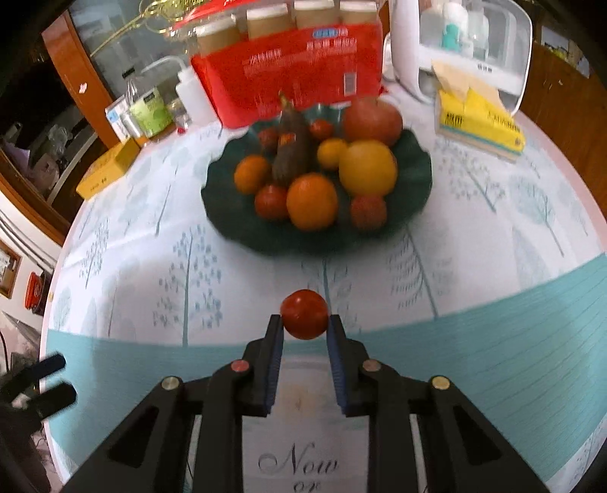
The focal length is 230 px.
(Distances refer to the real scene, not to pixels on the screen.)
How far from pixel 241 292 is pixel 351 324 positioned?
0.307 feet

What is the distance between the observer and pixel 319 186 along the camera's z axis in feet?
0.558

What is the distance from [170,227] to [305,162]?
17.5 cm

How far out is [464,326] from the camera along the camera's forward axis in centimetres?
14.3

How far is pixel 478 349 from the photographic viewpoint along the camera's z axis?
0.132 m

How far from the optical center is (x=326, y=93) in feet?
0.961

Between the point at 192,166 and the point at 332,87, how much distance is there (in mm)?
248

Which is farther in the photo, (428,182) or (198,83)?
(198,83)

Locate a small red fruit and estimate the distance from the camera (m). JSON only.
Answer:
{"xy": [304, 313], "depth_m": 0.114}

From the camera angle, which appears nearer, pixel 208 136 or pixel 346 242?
pixel 346 242

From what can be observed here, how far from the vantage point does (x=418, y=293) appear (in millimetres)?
163

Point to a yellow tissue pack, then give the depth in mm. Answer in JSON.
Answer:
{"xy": [480, 123], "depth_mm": 196}

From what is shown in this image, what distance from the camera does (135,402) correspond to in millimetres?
151

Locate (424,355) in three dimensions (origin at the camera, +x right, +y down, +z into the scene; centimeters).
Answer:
(8.7, 6.8, 14.1)

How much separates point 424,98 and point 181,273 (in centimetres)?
44.7

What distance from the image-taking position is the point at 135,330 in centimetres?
18.9

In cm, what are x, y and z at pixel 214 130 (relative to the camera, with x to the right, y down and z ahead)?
(-16.1, -23.6, 34.7)

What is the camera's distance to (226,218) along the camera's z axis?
0.206 metres

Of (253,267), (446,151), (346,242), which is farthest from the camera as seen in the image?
(446,151)
